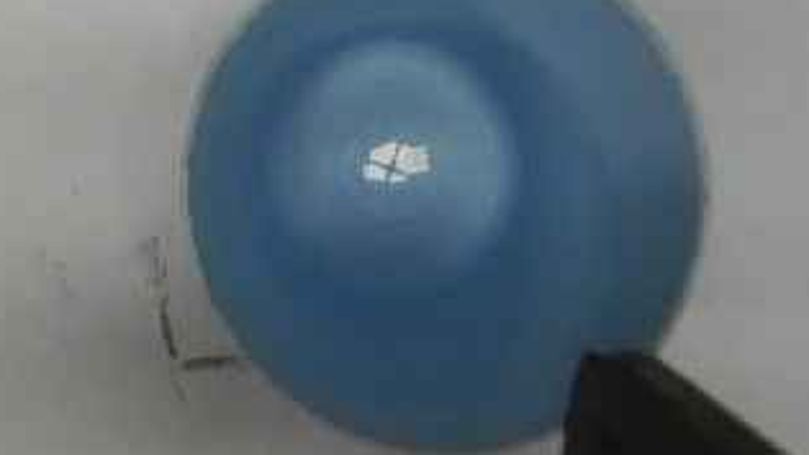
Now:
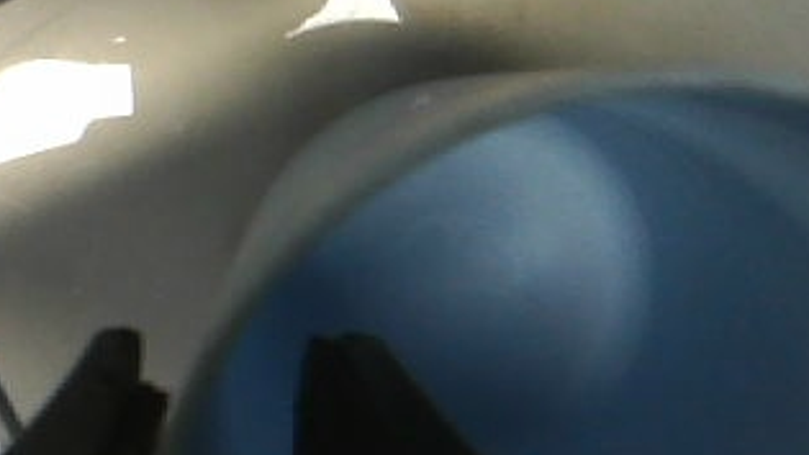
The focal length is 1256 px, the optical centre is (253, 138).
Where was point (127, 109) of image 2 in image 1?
out of view
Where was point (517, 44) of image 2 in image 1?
out of view
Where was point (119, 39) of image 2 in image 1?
out of view
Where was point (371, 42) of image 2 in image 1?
out of view
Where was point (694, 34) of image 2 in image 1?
out of view
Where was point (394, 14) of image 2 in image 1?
out of view
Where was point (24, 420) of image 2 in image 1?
out of view
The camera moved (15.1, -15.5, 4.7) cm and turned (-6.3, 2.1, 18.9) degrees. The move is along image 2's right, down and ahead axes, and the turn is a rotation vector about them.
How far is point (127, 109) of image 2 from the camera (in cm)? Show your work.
Same point in image 1: out of view, so can't triangulate
Estimated depth ≈ 17.0 cm
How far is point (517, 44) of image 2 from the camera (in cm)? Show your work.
Same point in image 1: out of view, so can't triangulate
Estimated depth ≈ 17.1 cm
